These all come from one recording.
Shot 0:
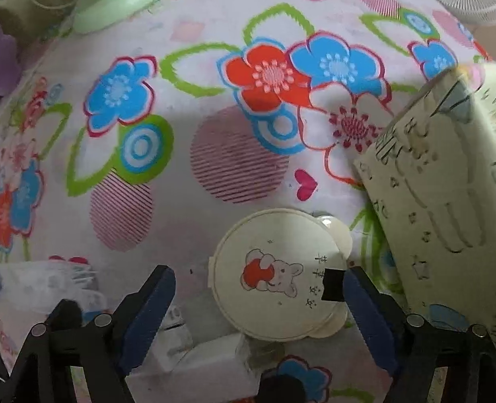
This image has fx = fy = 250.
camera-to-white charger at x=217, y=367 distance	0.094 meters.
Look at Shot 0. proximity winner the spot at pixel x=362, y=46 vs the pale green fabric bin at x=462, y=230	The pale green fabric bin at x=462, y=230.
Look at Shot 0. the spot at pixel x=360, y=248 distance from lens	0.132 meters.
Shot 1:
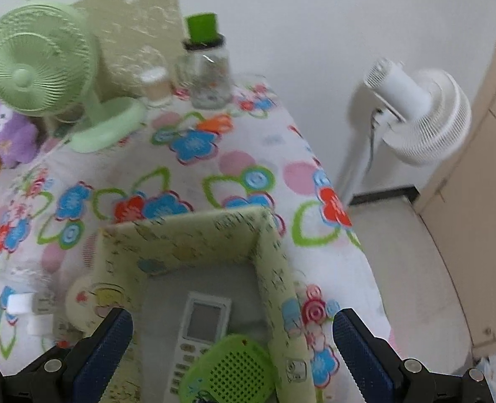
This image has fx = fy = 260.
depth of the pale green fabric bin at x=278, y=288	0.176 meters.
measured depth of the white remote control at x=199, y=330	0.213 meters.
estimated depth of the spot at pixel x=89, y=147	0.427 meters.
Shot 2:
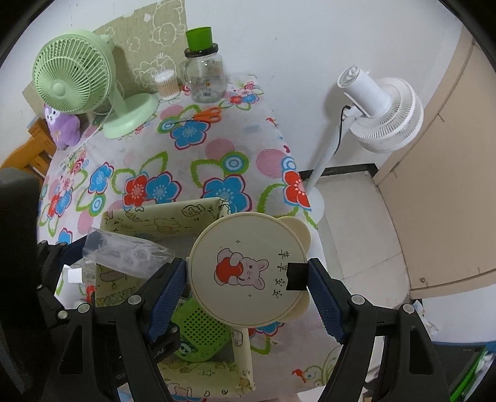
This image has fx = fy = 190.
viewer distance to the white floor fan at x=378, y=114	0.409 meters.
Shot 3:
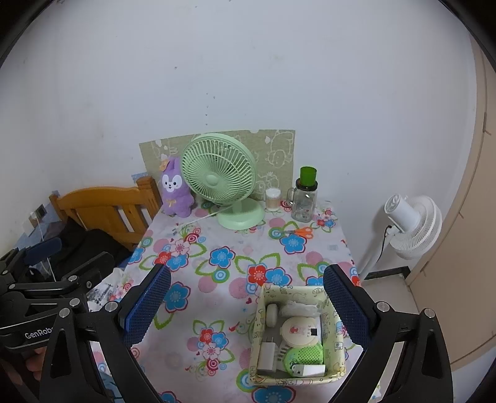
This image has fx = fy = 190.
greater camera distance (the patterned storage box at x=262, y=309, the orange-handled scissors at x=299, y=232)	The orange-handled scissors.
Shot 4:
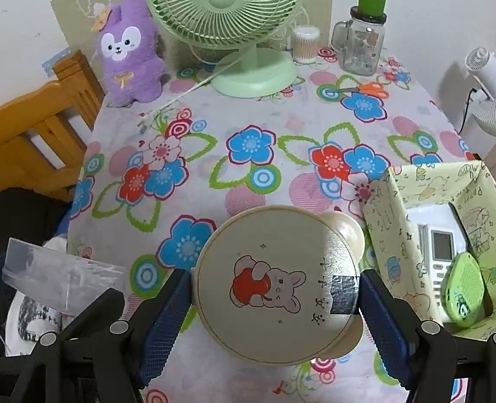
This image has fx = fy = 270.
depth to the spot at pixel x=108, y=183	0.405 meters.
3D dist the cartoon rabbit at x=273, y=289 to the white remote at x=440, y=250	0.261 meters.
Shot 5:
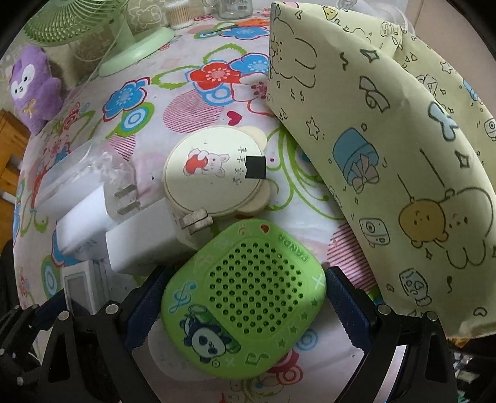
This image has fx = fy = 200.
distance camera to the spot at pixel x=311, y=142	0.118 meters.
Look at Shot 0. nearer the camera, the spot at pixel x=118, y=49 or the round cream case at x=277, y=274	The round cream case at x=277, y=274.
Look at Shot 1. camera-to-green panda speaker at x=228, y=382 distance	0.179 meters.
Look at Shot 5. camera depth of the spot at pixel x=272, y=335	0.081 meters.
